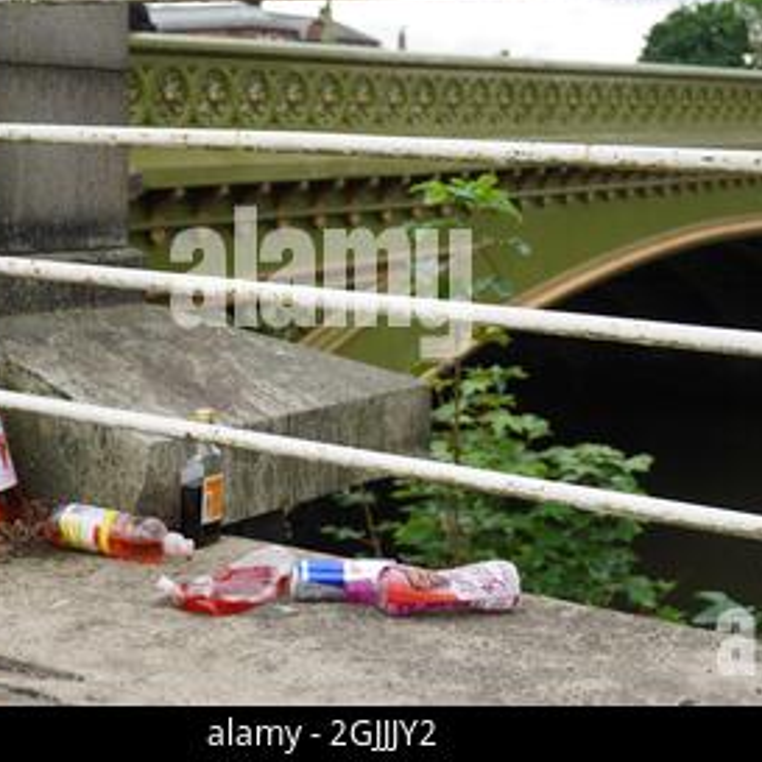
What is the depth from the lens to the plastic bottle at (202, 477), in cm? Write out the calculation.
Edges: (202, 408), (202, 545)
Physical span parallel to the image plane: about 25.3 cm
Apparent span = 545 - 408 = 137 px
Focal length: about 1630 px
Depth = focal length * physical span / apparent span = 1630 * 25.3 / 137 = 301.0 cm
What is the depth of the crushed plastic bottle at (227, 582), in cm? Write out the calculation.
Edges: (162, 595), (298, 556)
Physical span parallel to the image plane: about 23.2 cm
Apparent span = sqrt((298 - 162)^2 + (595 - 556)^2) = 141 px
Depth = focal length * physical span / apparent span = 1630 * 23.2 / 141 = 268.2 cm
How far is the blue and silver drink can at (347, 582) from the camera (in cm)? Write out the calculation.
Edges: (289, 578), (379, 581)
Physical span parallel to the image plane: about 14.7 cm
Apparent span = sqrt((379 - 289)^2 + (581 - 578)^2) = 90 px
Depth = focal length * physical span / apparent span = 1630 * 14.7 / 90 = 266.2 cm
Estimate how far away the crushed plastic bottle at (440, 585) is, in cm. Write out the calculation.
Edges: (376, 590), (521, 585)
Physical span parallel to the image plane: about 23.1 cm
Apparent span = sqrt((521 - 376)^2 + (590 - 585)^2) = 145 px
Depth = focal length * physical span / apparent span = 1630 * 23.1 / 145 = 259.7 cm
